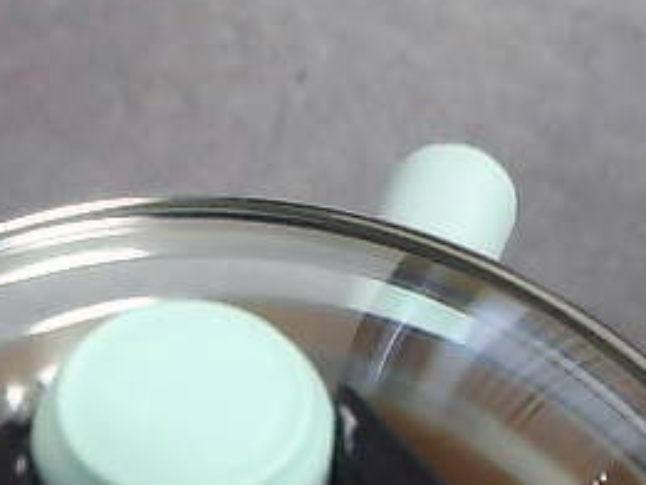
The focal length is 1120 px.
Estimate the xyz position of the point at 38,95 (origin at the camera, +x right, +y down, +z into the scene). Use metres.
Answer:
(-0.129, -0.067, 0.497)

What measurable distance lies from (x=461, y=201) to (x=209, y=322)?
169 millimetres

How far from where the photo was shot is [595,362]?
0.526 ft

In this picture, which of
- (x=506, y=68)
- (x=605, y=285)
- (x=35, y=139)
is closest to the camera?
(x=605, y=285)

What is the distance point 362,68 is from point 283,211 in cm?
35.7

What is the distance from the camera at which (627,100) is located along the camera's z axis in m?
0.511

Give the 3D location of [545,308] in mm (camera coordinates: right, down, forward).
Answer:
(31, 9, 165)

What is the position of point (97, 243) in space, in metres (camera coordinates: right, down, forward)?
(-0.034, 0.000, 0.169)

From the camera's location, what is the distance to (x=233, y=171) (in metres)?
0.465

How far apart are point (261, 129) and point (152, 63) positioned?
0.072 meters

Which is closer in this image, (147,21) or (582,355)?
(582,355)

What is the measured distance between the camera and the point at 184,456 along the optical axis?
0.096m

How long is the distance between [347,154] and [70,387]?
381 millimetres

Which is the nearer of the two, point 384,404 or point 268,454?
point 268,454

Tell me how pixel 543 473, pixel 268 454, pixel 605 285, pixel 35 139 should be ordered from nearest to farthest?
pixel 268 454 → pixel 543 473 → pixel 605 285 → pixel 35 139

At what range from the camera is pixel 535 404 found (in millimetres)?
158

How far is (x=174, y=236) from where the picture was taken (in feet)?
0.561

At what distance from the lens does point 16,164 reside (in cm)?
46.1

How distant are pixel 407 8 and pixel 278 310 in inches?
16.42

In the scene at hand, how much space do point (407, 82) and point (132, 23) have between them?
0.454ft

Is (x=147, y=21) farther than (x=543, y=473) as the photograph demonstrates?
Yes

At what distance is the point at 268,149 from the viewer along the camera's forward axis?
0.477 meters

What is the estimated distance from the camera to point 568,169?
47.6 cm
